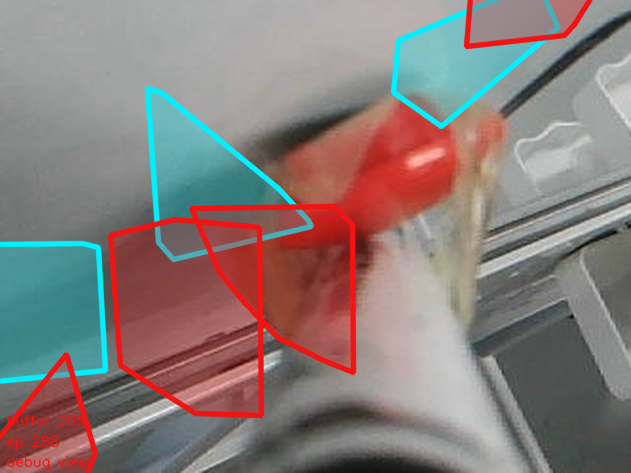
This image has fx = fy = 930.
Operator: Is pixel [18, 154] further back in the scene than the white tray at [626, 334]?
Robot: No
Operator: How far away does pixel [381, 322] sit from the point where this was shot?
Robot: Roughly 8.8 cm from the viewpoint.
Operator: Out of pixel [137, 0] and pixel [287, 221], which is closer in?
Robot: Going with pixel [137, 0].
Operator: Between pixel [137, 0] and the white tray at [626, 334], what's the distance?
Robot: Around 49.5 cm.
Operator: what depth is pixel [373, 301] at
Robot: 9.0 cm or so.
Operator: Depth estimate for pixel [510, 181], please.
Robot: Somewhere near 22.6 cm.
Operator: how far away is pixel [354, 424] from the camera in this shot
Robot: 7.9 cm from the camera.
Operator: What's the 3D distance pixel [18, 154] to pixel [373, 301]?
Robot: About 3.5 cm, straight-line.
